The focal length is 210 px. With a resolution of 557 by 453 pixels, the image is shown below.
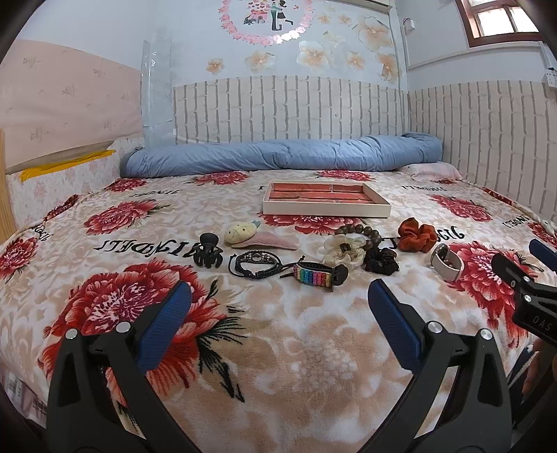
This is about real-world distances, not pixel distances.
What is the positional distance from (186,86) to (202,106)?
0.217 meters

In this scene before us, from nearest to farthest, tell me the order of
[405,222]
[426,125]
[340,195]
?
[405,222], [340,195], [426,125]

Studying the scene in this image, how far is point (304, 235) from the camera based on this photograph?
1.386 ft

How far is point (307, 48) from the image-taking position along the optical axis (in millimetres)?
1174

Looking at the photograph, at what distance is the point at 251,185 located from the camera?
0.790 metres

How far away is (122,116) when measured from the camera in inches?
38.43

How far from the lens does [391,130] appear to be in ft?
4.699

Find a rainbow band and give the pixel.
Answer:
(315, 274)

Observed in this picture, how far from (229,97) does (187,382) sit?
1562 mm

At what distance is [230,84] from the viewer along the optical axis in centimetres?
126.4

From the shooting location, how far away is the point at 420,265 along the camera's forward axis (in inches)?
11.84

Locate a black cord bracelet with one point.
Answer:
(256, 264)

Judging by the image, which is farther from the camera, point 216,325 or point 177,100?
point 177,100

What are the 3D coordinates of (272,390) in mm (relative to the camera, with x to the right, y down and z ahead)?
(-5, 140, 138)

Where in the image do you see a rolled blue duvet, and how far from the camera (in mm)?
(279, 155), 1070 mm

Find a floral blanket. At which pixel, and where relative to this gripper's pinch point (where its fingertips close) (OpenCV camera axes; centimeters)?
[279,366], offset (0.1, 9.4, 3.0)

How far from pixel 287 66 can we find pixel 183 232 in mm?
1398

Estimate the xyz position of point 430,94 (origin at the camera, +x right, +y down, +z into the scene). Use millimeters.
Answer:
(1083, -907, 1043)

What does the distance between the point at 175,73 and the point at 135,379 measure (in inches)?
69.56

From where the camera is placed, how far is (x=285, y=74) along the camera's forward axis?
1256 millimetres

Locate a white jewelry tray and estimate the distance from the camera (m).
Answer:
(326,210), 0.508 m

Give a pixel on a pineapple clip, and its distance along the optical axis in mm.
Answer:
(240, 232), 363 mm

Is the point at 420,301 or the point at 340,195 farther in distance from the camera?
the point at 340,195
